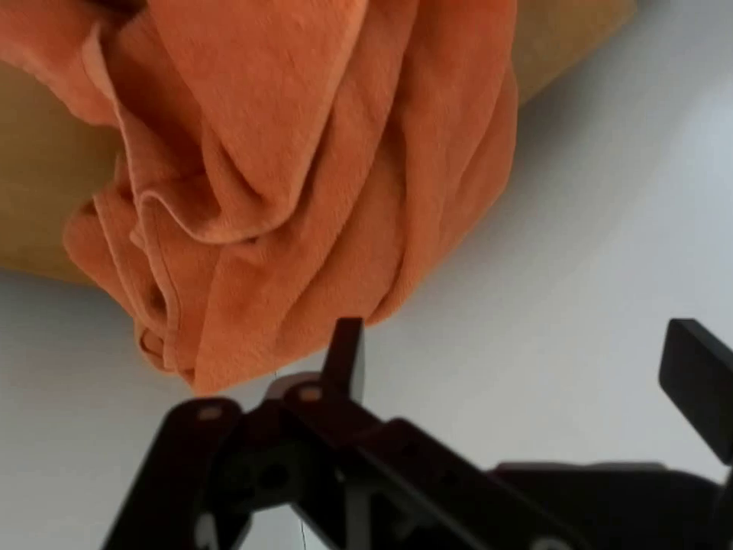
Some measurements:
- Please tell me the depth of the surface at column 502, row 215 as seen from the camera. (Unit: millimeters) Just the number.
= 505
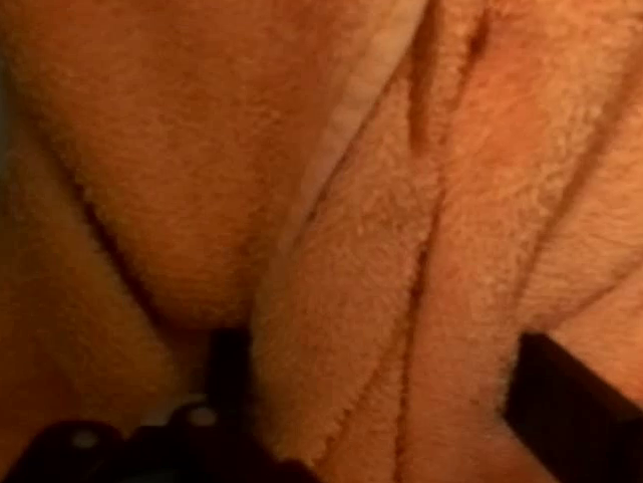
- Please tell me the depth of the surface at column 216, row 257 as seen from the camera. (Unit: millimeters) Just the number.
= 142
